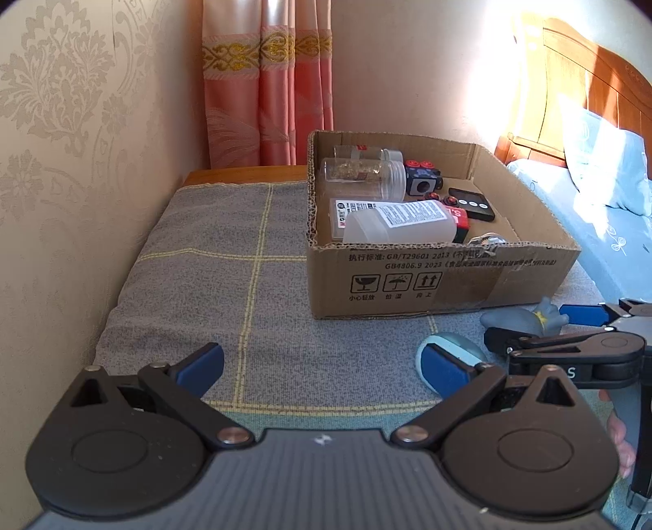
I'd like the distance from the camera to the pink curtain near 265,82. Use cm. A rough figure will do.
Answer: I'd estimate 43 cm.
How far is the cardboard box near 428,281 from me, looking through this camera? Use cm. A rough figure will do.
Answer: It's about 22 cm away.
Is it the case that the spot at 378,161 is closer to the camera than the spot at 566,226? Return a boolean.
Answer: true
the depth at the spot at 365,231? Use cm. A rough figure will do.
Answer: 21 cm or so.
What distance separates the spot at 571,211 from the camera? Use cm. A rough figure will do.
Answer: Roughly 66 cm.
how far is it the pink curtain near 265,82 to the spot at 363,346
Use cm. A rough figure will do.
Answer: Roughly 44 cm.
